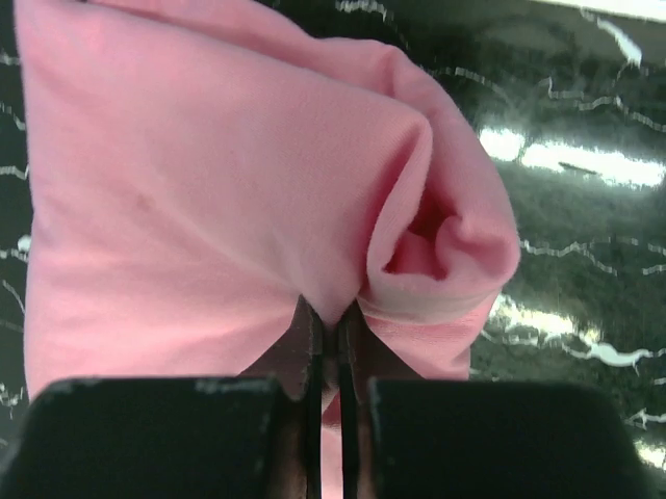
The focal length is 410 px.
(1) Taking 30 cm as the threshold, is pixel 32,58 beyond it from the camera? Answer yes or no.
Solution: no
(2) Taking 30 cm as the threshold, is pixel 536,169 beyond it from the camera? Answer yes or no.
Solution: no
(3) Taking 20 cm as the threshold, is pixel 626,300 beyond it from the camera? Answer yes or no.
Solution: no
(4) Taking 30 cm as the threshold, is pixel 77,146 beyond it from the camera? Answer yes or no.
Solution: no
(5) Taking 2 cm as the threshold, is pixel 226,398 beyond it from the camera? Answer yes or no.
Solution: yes
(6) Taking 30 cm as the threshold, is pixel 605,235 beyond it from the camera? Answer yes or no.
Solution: no
